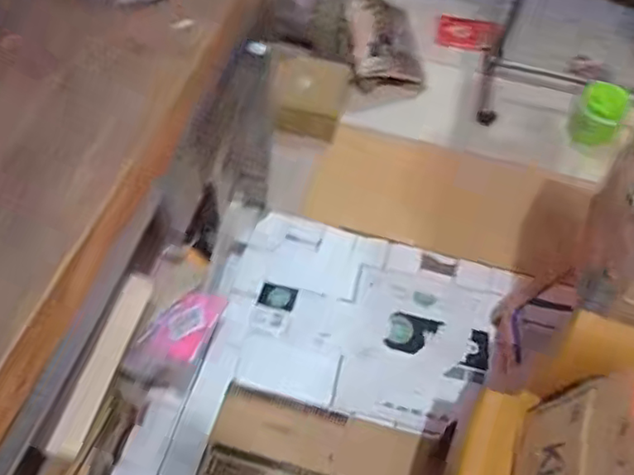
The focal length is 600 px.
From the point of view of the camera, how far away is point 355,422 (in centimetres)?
140.2

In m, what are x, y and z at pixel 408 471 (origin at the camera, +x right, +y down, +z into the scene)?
(0.209, 0.534, 1.359)

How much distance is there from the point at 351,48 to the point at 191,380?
3.866 ft

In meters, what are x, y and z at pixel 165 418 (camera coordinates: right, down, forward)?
(-0.346, 0.412, 1.357)

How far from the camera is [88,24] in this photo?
3.072 feet

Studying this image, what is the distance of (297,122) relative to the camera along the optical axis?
6.466 ft

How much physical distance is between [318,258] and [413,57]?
0.808 m

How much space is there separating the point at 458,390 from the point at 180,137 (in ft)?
3.085

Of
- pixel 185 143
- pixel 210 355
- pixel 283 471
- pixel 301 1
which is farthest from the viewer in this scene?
pixel 301 1

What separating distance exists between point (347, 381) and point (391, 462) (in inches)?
8.34

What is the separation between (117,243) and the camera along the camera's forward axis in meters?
0.762

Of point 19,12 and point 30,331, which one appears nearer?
point 30,331

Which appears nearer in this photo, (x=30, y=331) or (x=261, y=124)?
(x=30, y=331)

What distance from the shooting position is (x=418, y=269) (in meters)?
1.678

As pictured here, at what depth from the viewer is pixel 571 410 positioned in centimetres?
85.3

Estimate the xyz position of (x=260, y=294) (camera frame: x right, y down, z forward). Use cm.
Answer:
(-14.9, 14.9, 156.8)

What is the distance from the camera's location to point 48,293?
642mm

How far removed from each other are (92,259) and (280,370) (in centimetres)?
85.3

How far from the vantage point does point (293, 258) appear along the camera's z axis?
163.2 centimetres

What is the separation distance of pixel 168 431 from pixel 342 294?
55.4 centimetres

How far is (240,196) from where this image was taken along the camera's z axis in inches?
68.06

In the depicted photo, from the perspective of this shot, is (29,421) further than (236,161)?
No

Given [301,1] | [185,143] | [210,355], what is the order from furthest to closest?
[301,1]
[210,355]
[185,143]
